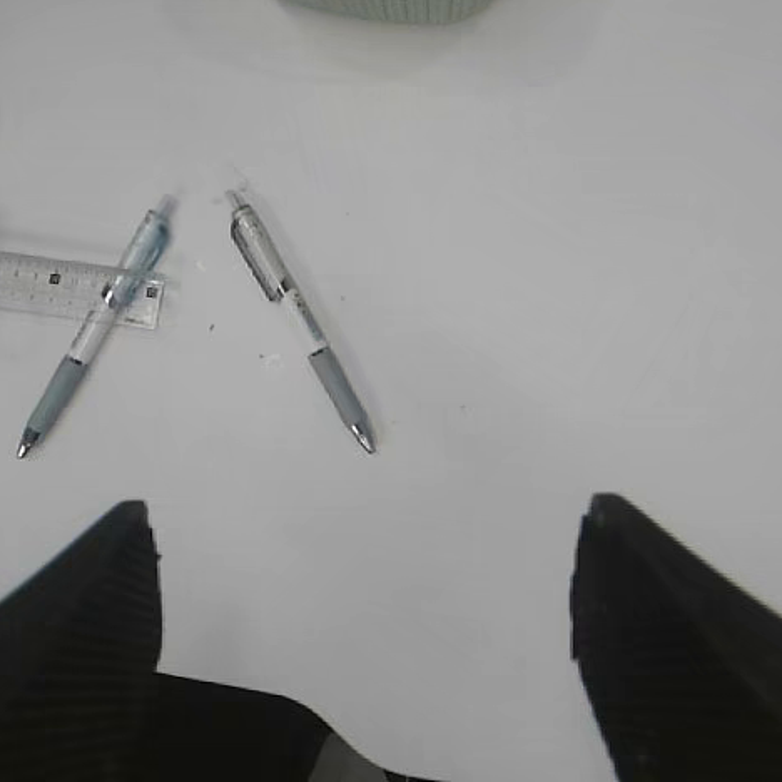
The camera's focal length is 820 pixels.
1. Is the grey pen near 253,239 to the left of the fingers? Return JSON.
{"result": true}
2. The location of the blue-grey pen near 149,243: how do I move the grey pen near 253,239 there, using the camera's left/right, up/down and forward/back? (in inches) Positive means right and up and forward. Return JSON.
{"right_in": -2.1, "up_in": 0.0, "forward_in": 0.3}
